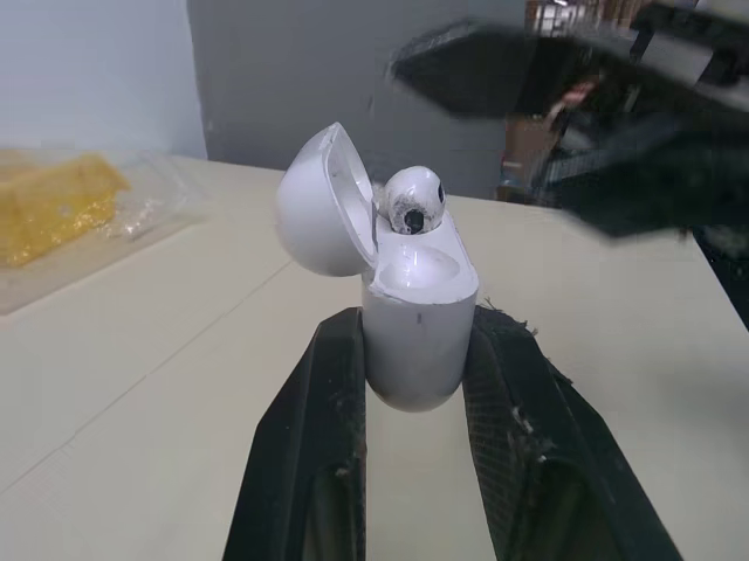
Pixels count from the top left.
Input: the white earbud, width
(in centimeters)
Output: 1.3 cm
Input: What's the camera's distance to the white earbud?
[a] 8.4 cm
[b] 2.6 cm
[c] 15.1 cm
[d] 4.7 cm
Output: [a] 8.4 cm
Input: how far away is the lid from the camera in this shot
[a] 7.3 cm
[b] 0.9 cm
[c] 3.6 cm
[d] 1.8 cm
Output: [a] 7.3 cm
